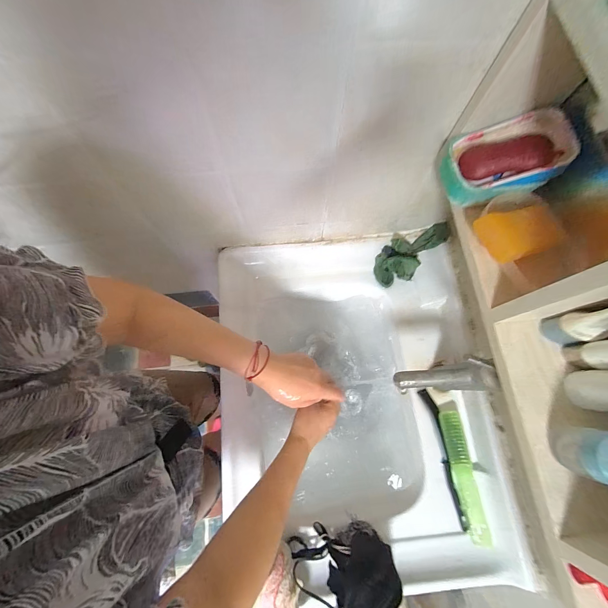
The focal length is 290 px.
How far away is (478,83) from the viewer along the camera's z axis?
30.8 centimetres

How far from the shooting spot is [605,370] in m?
0.281

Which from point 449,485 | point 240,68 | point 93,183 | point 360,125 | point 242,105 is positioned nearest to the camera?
point 240,68

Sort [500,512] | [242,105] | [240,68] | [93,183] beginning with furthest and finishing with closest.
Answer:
[500,512] → [93,183] → [242,105] → [240,68]

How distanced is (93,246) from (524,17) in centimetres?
65.1

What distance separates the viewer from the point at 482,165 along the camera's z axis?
12.88 inches

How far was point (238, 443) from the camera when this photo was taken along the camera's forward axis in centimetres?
52.3

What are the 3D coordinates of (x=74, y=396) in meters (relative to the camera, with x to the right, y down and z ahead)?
(-0.204, 0.082, 0.257)

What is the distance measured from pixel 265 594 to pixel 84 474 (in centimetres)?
32.9

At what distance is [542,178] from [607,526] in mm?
352

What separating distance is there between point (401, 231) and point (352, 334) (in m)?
0.240

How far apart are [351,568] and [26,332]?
0.486 m

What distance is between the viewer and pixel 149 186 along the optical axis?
40.9 centimetres

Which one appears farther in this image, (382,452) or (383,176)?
(382,452)

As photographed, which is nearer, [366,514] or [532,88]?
[532,88]

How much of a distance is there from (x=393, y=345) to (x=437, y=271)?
0.580 ft

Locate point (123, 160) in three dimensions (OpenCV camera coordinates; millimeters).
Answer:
(-225, -179, 360)

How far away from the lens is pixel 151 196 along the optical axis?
1.404ft

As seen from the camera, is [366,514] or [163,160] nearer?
[163,160]

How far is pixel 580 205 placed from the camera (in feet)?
1.092

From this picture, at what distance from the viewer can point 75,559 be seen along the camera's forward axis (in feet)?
0.651

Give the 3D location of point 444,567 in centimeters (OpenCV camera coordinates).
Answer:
(22.3, 41.8, 46.0)

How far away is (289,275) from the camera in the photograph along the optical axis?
0.609 metres
